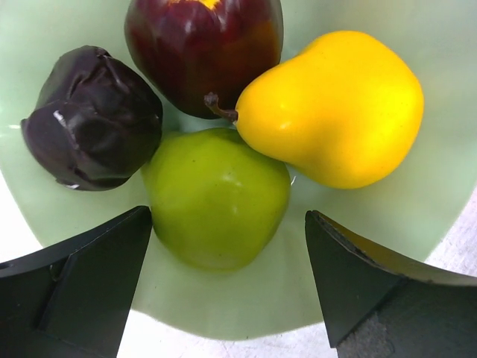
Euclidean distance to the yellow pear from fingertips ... 7 cm
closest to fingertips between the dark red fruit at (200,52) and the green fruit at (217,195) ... The green fruit
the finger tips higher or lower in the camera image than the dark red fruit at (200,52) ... Lower
